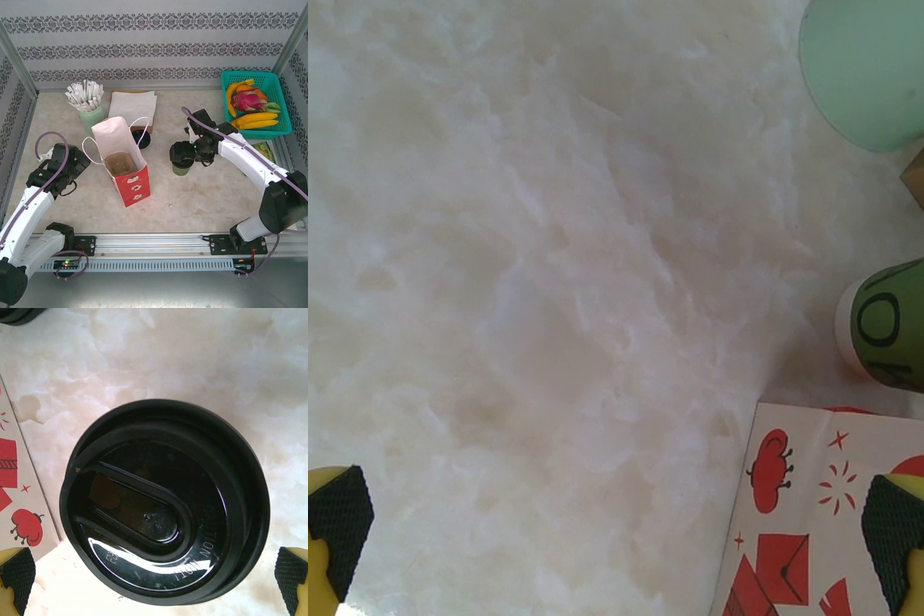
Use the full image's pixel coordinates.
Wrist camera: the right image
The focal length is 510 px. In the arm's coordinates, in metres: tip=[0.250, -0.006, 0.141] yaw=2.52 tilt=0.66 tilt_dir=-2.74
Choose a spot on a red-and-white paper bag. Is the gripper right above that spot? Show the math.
Red-and-white paper bag: at (827, 526)
Where the gripper would land: (501, 419)
Gap right in the image ≈ 0.109 m
Gap up in the image ≈ -0.035 m
Image right, in the arm's axes = (cos(yaw), sin(yaw)) = (cos(2.52), sin(2.52)) = (-0.813, 0.582)
Image up, in the arm's axes = (-sin(yaw), cos(yaw)) = (-0.582, -0.813)
Move = gap right · image right + gap up · image up = 0.109 · (-0.813, 0.582) + (-0.035) · (-0.582, -0.813) = (-0.068, 0.092) m
Goal = tip + move = (0.250, -0.006) + (-0.068, 0.092) = (0.182, 0.086) m
Distance to move = √((-0.068)² + 0.092²) = 0.114 m
Lined up (within 0.02 m)? 0.114 ≥ 0.02, so no
